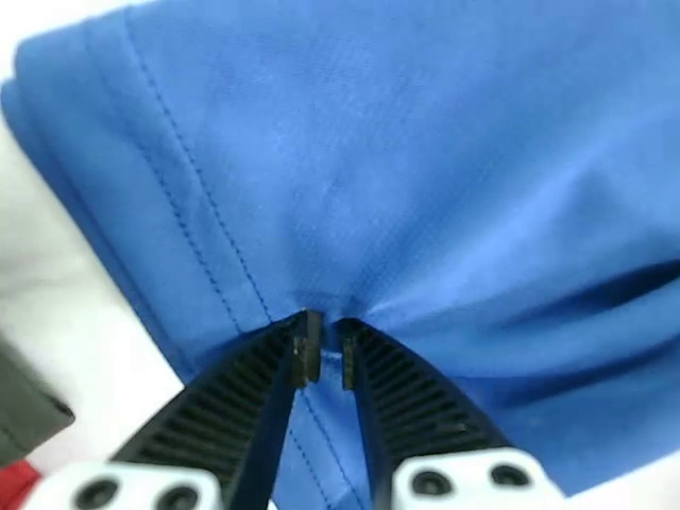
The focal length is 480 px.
1. Compute the depth of point [439, 30] in camera coordinates. Use a full sentence.
By my estimate, point [439, 30] is 10.0 centimeters from the camera.
2. What depth does the camera see point [577, 147] at? Use a full sentence.
Measured from the camera, point [577, 147] is 11.7 centimeters away.
3. What's the camera depth reading for point [196, 334]? Use a full sentence.
The depth of point [196, 334] is 11.8 centimeters.
4. In the actual world, point [196, 334] is how far from point [121, 303]? Use a full sentence.
A straight line from point [196, 334] to point [121, 303] would be 1.9 centimeters long.
